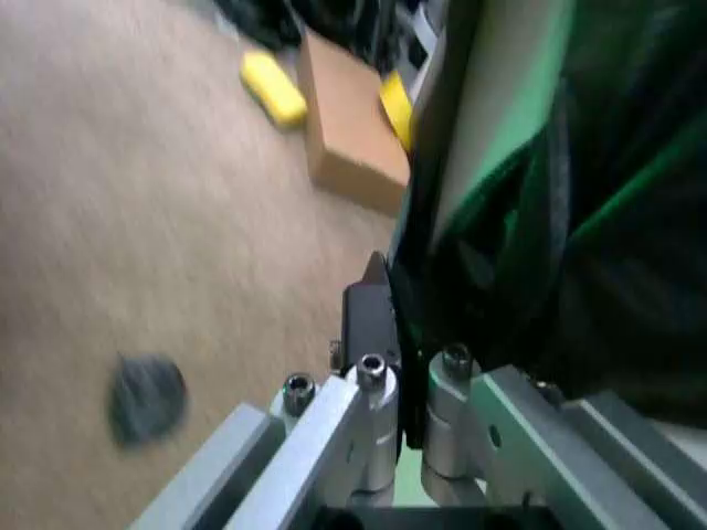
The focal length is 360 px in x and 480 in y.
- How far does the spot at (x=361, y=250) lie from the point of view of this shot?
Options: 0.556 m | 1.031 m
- 0.556 m
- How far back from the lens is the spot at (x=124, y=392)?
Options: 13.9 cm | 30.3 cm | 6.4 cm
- 30.3 cm
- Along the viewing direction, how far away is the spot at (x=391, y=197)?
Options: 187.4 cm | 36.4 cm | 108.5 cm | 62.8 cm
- 62.8 cm
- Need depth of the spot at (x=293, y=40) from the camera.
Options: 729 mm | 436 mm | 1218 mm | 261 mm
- 729 mm
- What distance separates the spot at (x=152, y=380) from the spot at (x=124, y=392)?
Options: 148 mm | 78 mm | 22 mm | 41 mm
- 22 mm
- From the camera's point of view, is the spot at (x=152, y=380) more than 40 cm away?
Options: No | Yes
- No
